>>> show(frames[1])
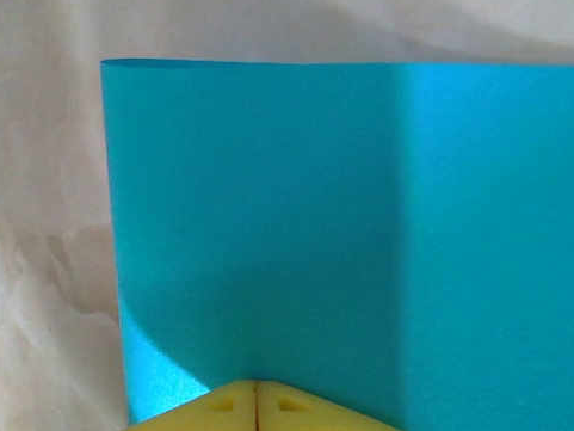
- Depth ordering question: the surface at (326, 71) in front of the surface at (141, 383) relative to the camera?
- yes
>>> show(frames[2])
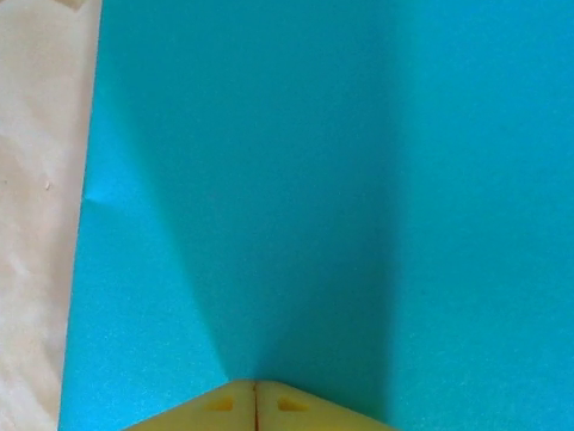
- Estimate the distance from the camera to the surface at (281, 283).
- The depth at the surface at (281, 283) is 8.4 centimetres.
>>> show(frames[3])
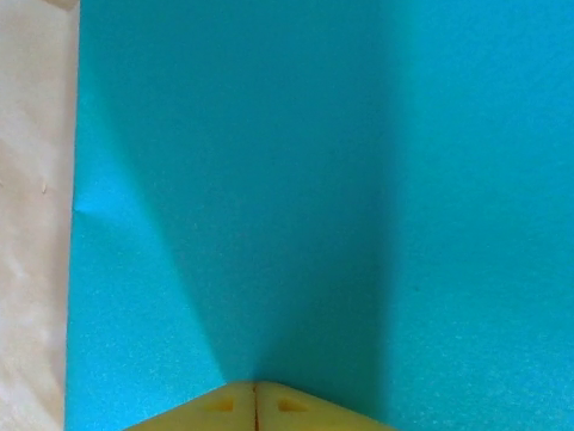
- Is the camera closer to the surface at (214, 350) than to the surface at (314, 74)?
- no
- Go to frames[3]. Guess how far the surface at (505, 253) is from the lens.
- The depth at the surface at (505, 253) is 6.6 centimetres.
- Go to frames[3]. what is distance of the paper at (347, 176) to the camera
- The paper at (347, 176) is at a depth of 7.3 centimetres.
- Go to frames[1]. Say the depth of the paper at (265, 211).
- Looking through the camera, the paper at (265, 211) is about 7.9 centimetres away.
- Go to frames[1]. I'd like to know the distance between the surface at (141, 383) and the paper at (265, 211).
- The 3D distance between the surface at (141, 383) and the paper at (265, 211) comes to 5.9 centimetres.
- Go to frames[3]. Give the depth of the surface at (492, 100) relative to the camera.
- The depth of the surface at (492, 100) is 6.3 centimetres.
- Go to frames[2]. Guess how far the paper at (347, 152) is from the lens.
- Along the camera's viewing axis, the paper at (347, 152) is 7.4 centimetres out.
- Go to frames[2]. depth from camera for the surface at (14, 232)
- The estimated depth of the surface at (14, 232) from the camera is 11.6 centimetres.
